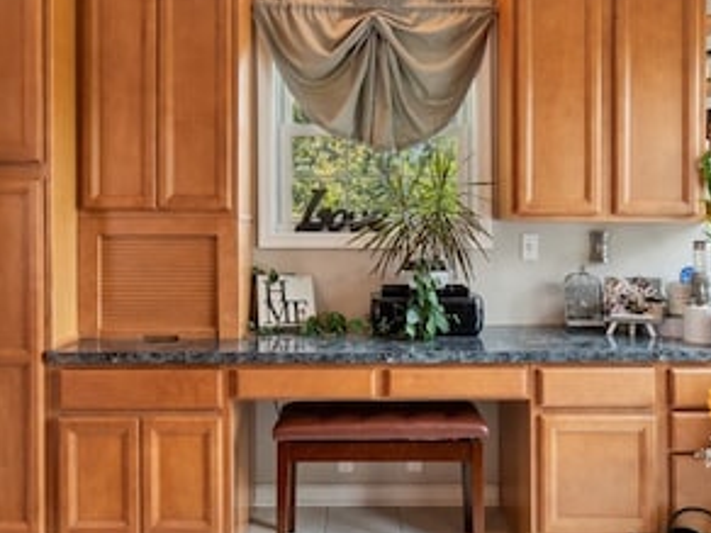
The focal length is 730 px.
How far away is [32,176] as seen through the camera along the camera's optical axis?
2699 millimetres

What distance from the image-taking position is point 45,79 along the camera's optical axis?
8.77 feet

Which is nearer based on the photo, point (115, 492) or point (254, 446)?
point (115, 492)

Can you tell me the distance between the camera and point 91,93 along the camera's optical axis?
9.54ft

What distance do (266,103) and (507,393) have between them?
1655mm

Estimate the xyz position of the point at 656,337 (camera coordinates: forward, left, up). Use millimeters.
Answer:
(3058, -1253, -285)

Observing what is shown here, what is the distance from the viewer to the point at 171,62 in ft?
9.55

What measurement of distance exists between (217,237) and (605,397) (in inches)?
65.0

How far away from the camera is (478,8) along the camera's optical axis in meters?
3.21

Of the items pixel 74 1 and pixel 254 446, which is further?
pixel 254 446

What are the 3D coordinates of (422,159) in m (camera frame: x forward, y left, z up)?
(3.32, -0.31, 0.50)

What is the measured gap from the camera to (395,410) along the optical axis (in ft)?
9.66

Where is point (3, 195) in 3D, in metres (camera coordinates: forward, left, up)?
(2.71, 1.29, 0.27)

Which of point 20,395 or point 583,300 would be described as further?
point 583,300

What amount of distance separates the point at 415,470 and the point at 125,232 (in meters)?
1.69

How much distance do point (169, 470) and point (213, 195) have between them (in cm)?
106

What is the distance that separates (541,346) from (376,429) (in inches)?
28.0

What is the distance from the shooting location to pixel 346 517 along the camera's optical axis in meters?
3.35

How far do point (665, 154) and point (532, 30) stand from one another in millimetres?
763

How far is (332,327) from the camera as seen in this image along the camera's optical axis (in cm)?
320

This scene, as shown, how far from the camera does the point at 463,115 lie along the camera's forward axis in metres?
3.32
